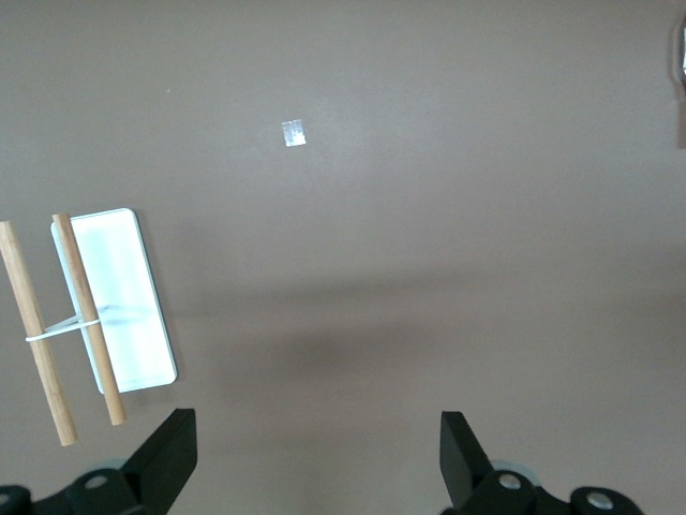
camera range to the surface at [565, 429]: 599 mm
range to the surface at [467, 243]: 550 mm
depth of the surface at [437, 69]: 513 mm
the surface at [308, 250] camera range: 546 mm
the surface at [108, 34] z distance from camera: 497 mm
